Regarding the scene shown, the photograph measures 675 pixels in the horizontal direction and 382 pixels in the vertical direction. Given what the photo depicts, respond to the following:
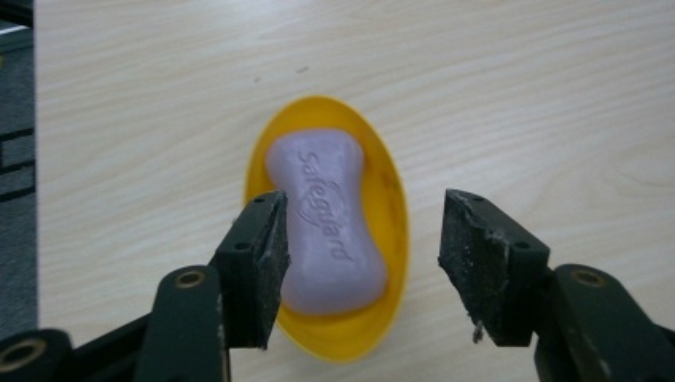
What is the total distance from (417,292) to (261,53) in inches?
7.76

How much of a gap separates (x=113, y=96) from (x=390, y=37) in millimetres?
204

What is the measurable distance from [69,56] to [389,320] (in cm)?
28.9

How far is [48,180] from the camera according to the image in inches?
8.78

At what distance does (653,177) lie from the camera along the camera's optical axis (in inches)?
8.85

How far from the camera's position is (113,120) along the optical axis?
9.32 inches

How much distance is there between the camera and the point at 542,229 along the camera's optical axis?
0.213 metres

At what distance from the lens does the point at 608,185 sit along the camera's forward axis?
223 mm

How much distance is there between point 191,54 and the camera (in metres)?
0.253

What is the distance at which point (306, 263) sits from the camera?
15.1cm

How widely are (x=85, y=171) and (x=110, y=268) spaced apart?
0.069 meters

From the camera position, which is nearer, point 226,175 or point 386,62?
point 226,175

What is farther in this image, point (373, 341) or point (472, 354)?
point (472, 354)

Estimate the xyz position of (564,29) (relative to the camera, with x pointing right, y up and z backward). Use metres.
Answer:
(0.173, 0.123, -0.261)

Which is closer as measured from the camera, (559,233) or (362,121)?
(362,121)

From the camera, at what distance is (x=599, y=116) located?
0.781 ft

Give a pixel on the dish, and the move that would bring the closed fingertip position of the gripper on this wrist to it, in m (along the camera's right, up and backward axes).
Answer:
(390, 198), offset (0.017, 0.004, -0.062)

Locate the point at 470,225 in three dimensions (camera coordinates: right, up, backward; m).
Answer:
(0.034, -0.009, -0.087)
